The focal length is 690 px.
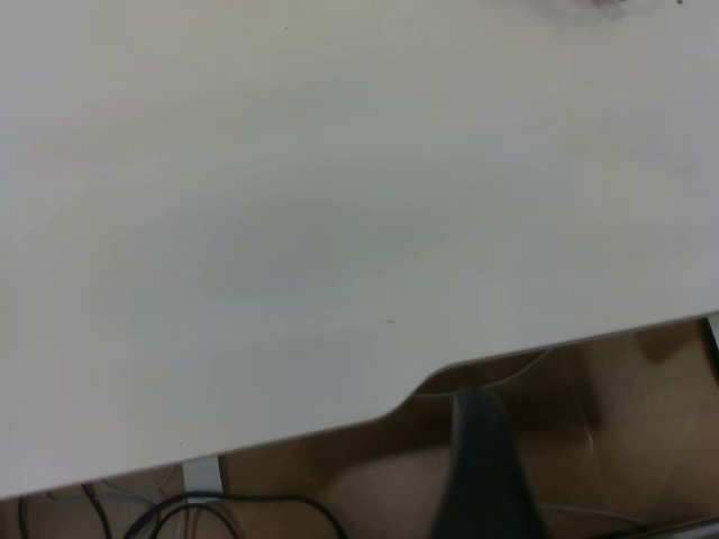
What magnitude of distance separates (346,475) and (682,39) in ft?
3.160

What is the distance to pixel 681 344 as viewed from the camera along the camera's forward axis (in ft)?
4.546

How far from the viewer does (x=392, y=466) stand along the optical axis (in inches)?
50.42

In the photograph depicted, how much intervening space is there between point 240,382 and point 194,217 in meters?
0.126

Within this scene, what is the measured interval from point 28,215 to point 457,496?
1.583 ft

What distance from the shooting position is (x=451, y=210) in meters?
0.500

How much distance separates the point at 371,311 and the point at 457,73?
20.2cm

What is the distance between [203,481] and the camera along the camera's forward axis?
50.20 inches

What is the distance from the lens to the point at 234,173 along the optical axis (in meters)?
0.507

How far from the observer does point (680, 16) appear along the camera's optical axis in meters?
0.551

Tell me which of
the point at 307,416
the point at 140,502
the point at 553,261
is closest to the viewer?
the point at 307,416

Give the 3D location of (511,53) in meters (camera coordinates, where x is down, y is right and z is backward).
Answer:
(-0.175, 0.112, -0.539)

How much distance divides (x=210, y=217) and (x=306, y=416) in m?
0.159

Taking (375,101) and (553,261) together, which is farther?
(375,101)

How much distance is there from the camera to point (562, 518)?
128.9cm

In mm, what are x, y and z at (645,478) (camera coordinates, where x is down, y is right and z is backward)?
(380, 524, -1309)

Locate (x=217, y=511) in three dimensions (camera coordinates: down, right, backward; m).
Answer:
(0.426, -0.272, -1.259)

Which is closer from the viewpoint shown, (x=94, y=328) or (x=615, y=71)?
(x=94, y=328)

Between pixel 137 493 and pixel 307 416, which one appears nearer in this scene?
pixel 307 416

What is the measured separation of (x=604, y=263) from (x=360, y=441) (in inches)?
34.85

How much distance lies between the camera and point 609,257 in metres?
0.489

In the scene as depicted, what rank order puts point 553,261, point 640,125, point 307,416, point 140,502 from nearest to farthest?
point 307,416 → point 553,261 → point 640,125 → point 140,502

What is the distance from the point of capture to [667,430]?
4.381 feet
